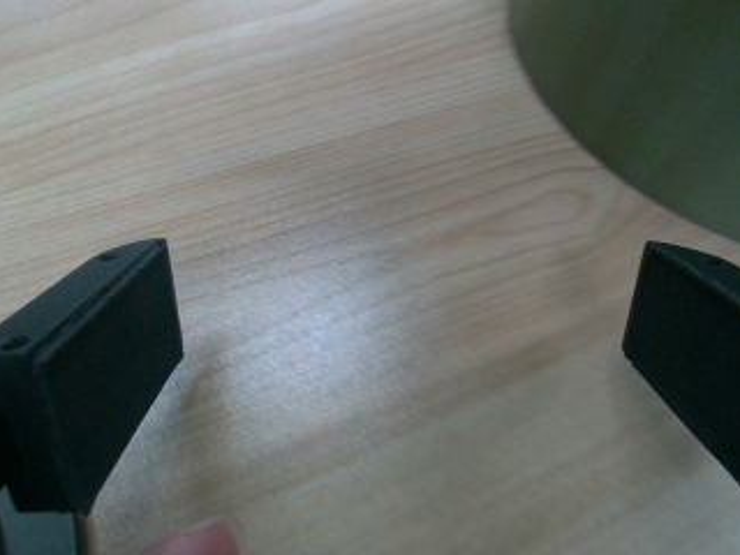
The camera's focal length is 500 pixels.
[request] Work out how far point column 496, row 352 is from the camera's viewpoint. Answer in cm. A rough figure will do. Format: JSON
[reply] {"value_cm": 11}
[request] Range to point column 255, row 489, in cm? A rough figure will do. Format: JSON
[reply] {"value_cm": 10}
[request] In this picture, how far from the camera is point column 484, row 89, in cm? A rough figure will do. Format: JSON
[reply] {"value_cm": 15}
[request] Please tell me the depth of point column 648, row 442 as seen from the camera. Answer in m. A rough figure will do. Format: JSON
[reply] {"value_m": 0.11}
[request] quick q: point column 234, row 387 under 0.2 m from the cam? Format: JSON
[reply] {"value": true}
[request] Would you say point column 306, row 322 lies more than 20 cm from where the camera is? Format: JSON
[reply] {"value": false}
